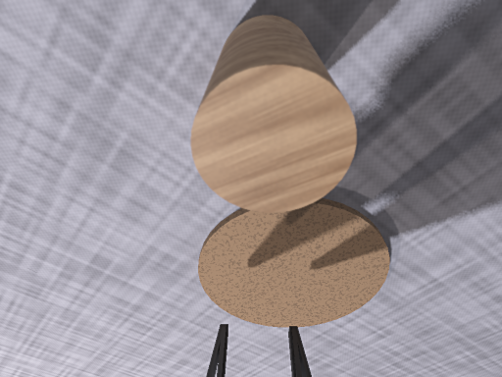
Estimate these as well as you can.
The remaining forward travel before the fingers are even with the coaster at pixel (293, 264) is 25 mm.
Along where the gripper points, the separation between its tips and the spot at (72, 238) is 29 mm.
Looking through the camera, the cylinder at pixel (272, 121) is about 51 mm away.
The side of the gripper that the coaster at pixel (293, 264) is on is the right.
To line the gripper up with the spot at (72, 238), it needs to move 83 mm left.
